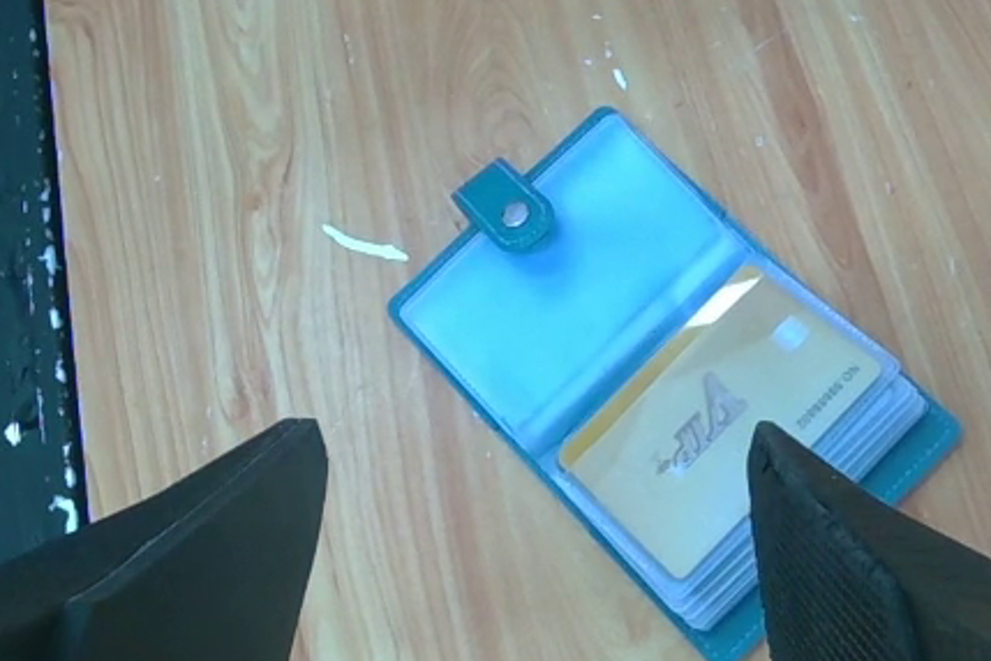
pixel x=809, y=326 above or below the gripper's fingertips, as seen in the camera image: above
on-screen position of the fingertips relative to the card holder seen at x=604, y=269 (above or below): below
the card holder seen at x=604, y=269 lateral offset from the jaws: 0.02 m right
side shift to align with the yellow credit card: 0.06 m right
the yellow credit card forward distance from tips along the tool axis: 0.10 m
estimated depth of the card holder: 0.32 m
